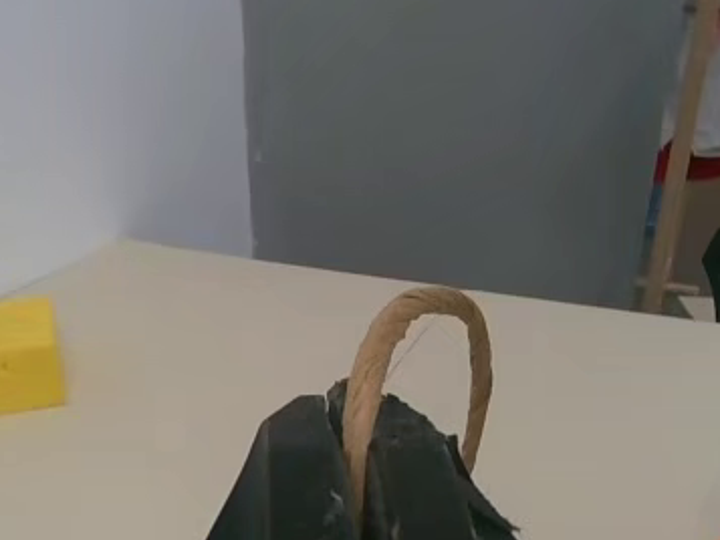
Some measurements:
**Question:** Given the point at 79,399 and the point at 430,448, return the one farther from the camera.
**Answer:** The point at 79,399 is farther.

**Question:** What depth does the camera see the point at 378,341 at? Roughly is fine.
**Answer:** 0.09 meters, roughly.

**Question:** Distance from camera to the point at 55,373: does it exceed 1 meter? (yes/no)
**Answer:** no

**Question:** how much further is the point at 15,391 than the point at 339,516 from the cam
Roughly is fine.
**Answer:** The point at 15,391 is 0.48 meters farther back.

